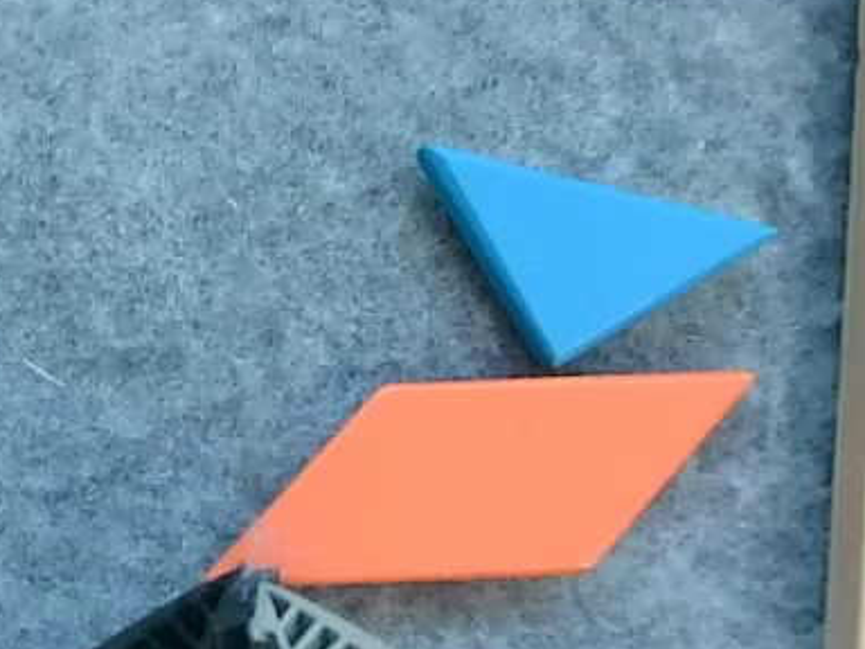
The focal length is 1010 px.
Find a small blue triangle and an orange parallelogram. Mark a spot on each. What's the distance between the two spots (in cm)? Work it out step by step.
Small blue triangle: pixel (577, 255), depth ≈ 13.0 cm
Orange parallelogram: pixel (453, 481), depth ≈ 12.7 cm
Gap in the image plane ≈ 3.3 cm
Depth gap = 13.0 - 12.7 = 0.3 cm
Straight-line distance = √(gap in the image plane² + depth gap²) = √(3.3² + 0.3²) = 3.3 cm
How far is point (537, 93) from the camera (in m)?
0.142
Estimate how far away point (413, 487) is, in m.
0.127
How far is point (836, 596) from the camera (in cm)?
13.0
